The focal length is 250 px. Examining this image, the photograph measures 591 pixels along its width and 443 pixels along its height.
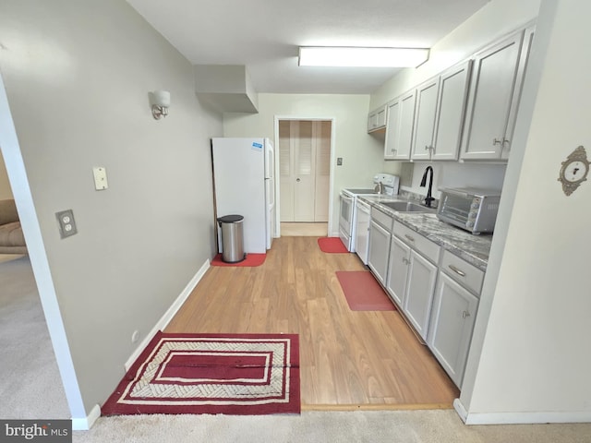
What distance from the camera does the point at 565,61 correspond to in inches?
37.4

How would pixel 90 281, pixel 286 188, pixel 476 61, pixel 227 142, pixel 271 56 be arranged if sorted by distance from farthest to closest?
pixel 286 188, pixel 227 142, pixel 271 56, pixel 476 61, pixel 90 281

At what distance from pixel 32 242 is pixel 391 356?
84.4 inches

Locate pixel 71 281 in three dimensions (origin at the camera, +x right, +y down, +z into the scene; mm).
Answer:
(-1062, 283, 1182)

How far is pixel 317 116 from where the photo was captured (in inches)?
163

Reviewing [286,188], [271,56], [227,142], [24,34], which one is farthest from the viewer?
[286,188]

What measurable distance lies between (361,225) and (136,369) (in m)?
2.80

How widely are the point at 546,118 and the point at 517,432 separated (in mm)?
1574

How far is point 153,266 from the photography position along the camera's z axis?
1.95 meters

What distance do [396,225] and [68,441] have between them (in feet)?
8.38

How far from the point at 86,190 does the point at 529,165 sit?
207cm

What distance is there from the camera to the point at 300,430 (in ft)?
4.30

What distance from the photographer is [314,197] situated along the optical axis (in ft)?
17.9

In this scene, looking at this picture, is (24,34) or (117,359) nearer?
(24,34)

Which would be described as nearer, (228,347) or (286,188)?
(228,347)

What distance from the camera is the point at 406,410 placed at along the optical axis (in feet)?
4.67

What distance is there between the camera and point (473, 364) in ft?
4.30

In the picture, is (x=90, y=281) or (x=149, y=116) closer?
(x=90, y=281)

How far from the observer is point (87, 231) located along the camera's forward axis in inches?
50.7

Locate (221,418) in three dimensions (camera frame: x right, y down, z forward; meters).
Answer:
(-0.41, 1.09, 1.37)

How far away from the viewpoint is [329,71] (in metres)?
2.98

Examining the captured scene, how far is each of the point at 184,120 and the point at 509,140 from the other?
2.69 metres

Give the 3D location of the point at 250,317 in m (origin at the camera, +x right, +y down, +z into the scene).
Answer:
(-0.40, 0.87, 2.25)
